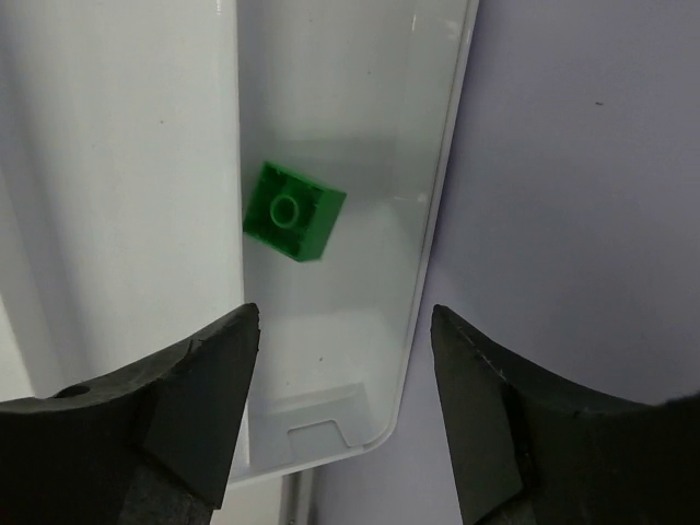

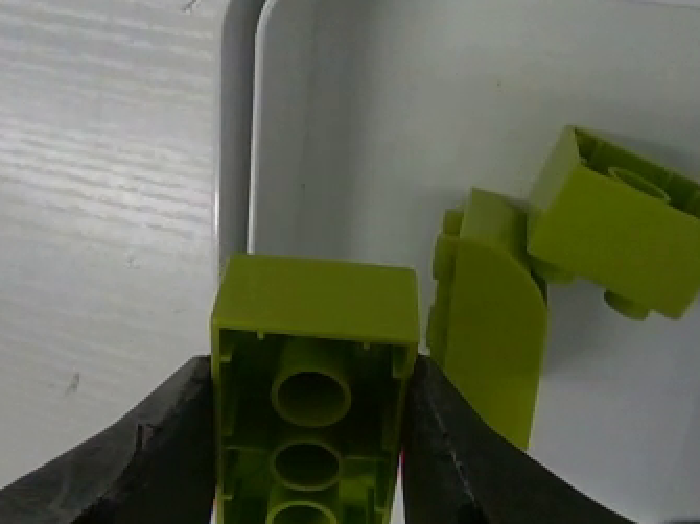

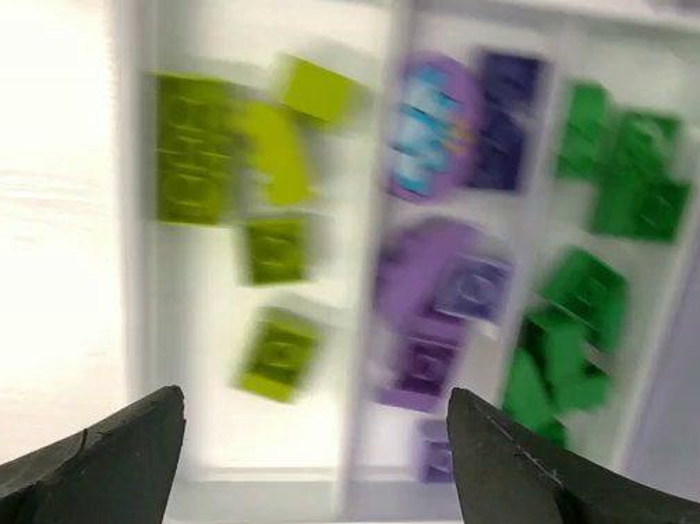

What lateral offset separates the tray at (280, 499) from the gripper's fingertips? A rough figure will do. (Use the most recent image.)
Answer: Left 1 inch.
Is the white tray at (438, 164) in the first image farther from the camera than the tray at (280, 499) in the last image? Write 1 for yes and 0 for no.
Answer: 0
